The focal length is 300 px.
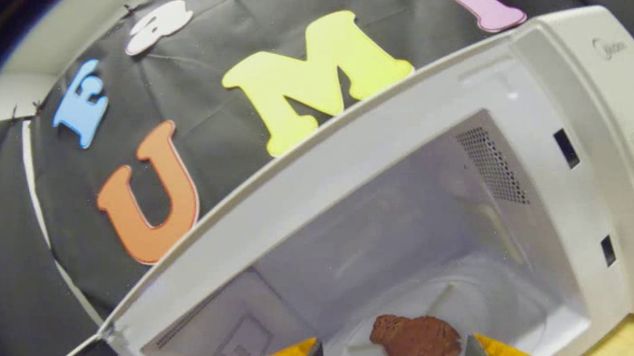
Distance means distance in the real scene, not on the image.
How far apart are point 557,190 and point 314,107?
52.9 centimetres

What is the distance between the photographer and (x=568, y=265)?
0.377 feet

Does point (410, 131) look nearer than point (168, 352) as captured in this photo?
Yes

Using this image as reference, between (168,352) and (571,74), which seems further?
(168,352)

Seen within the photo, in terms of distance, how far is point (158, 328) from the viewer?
14.8 centimetres

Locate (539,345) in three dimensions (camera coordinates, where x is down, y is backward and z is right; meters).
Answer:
(0.134, -0.130, 0.158)

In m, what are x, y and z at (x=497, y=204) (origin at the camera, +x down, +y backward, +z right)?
(0.019, -0.185, 0.132)

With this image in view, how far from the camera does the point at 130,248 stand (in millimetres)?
604

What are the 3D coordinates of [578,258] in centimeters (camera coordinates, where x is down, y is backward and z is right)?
(4.6, -10.9, 14.7)

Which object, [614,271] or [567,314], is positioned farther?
[567,314]

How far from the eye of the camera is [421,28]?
580 millimetres

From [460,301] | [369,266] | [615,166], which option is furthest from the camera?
[369,266]

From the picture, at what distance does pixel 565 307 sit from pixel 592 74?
0.19 meters

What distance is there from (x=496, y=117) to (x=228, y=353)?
12.29 inches

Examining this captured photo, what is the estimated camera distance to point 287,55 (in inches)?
24.59

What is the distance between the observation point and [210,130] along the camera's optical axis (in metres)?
0.61

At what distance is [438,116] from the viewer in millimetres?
120

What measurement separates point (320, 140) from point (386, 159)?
0.03 meters

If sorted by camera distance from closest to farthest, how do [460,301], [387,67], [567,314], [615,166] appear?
1. [615,166]
2. [567,314]
3. [460,301]
4. [387,67]

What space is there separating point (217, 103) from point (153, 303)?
558 mm

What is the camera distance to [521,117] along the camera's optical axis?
0.11 meters

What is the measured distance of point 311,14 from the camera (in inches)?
25.19

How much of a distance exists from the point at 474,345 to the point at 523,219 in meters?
0.10
